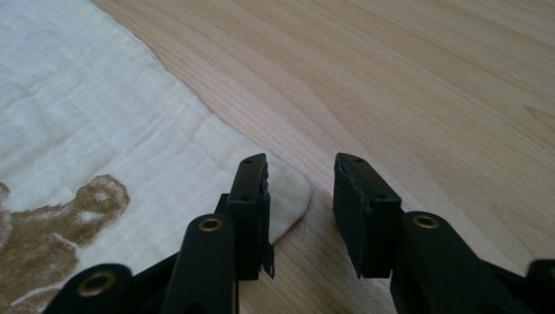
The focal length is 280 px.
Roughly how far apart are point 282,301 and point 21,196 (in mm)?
118

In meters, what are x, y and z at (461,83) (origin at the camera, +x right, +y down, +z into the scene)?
(0.093, -0.038, 0.142)

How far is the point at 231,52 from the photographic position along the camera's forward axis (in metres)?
0.154

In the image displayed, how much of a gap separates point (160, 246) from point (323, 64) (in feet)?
0.379

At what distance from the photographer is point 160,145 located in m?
0.130

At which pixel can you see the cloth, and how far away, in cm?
[98, 118], 13.8 cm

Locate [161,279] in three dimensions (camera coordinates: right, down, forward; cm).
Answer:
(-2.5, 2.7, 6.2)

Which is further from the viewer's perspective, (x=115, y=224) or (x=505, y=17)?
(x=505, y=17)

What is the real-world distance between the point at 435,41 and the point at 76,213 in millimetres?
194

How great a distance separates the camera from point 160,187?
0.396 feet

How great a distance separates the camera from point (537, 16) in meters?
0.161

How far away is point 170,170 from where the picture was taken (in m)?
0.124

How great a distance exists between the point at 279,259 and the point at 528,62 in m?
0.162

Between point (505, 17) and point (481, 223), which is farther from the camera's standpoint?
point (505, 17)

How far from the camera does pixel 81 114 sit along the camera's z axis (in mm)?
139

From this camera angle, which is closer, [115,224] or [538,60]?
[115,224]

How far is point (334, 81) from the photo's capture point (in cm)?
14.4

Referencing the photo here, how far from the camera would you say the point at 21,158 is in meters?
0.129
